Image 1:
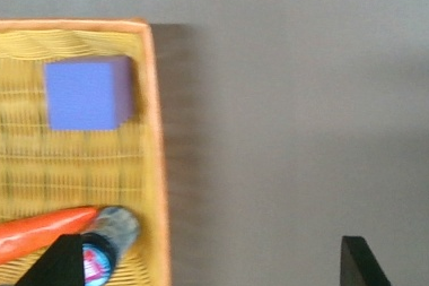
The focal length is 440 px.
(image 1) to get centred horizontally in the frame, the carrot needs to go right.
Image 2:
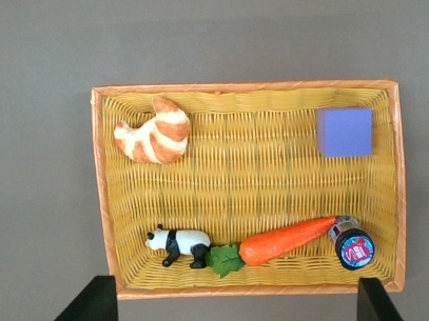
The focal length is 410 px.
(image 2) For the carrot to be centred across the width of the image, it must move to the left.
